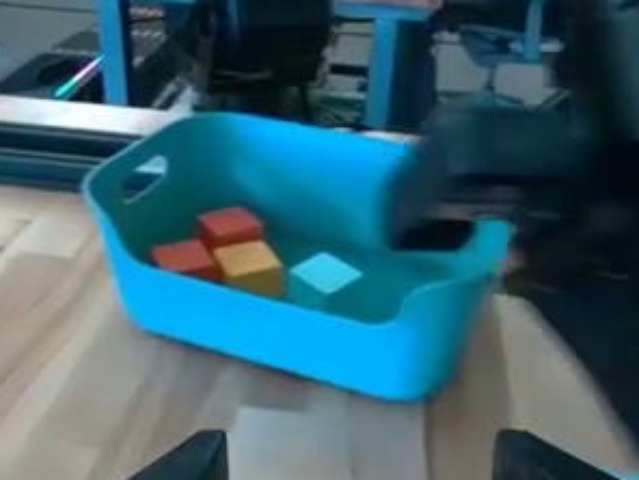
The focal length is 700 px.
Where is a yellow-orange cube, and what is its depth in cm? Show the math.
Position in the image: (253, 273)
Edges: (221, 269), (281, 269)
Apparent size = 281 − 221 = 60 px
Actual size ≈ 3.3 cm
Distance = focal length × actual size / apparent size = 700 × 3.3 / 60 = 38.5 cm
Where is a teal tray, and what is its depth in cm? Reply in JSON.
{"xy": [303, 174], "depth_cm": 43.0}
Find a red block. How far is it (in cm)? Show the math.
Position in the image: (229, 228)
Edges: (198, 232), (260, 220)
Apparent size = √((260 − 198)² + (232 − 220)²) = 63 px
Actual size ≈ 3.7 cm
Distance = focal length × actual size / apparent size = 700 × 3.7 / 63 = 41.1 cm
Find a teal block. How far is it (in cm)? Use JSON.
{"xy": [322, 275], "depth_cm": 37.3}
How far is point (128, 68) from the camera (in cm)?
153.8
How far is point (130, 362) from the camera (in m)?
0.361
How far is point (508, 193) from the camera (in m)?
0.167
